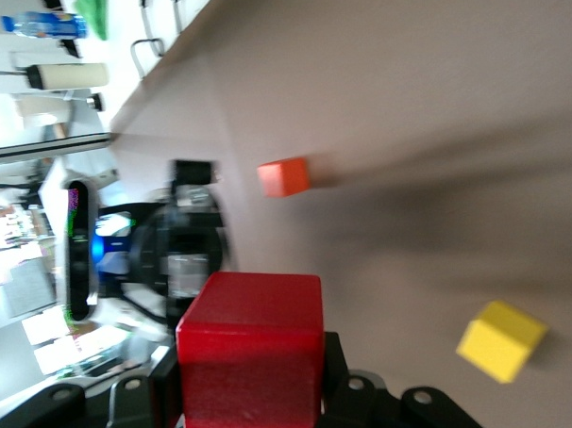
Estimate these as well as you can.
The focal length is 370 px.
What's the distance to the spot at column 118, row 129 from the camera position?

approximately 1.135 meters

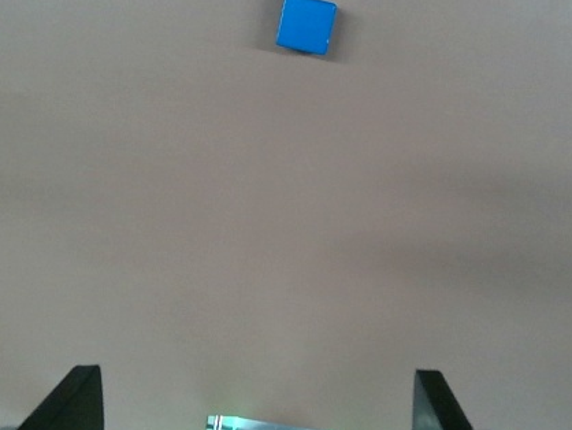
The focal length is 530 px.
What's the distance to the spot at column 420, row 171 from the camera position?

approximately 0.595 meters

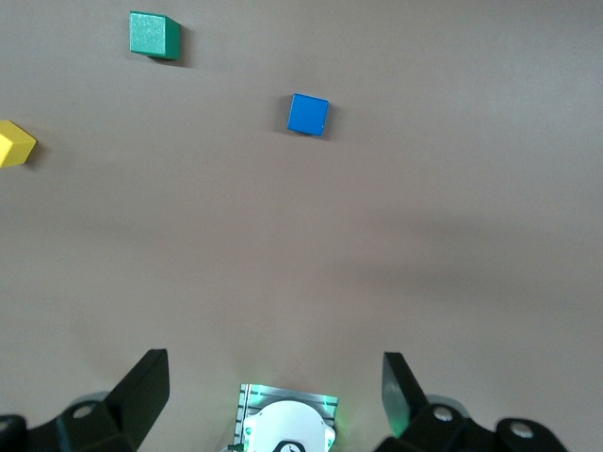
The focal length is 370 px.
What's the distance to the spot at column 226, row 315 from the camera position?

approximately 0.664 meters

